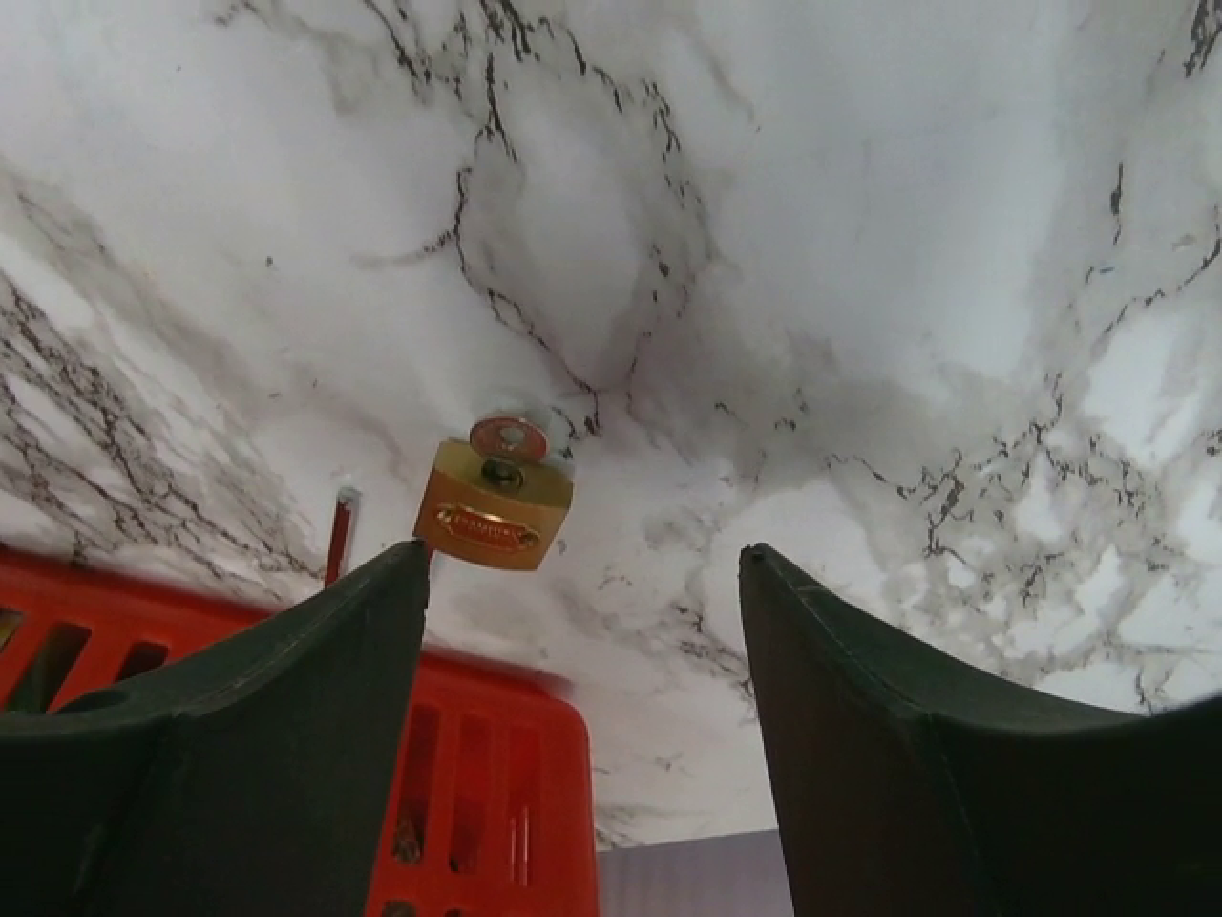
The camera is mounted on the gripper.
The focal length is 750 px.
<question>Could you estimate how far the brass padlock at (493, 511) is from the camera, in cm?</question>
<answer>15.5 centimeters</answer>
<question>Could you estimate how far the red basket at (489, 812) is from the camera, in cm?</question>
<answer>19.5 centimeters</answer>
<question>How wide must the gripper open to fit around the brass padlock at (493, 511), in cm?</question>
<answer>2.9 centimeters</answer>
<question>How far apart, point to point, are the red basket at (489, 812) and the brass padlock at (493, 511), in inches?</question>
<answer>3.6 inches</answer>
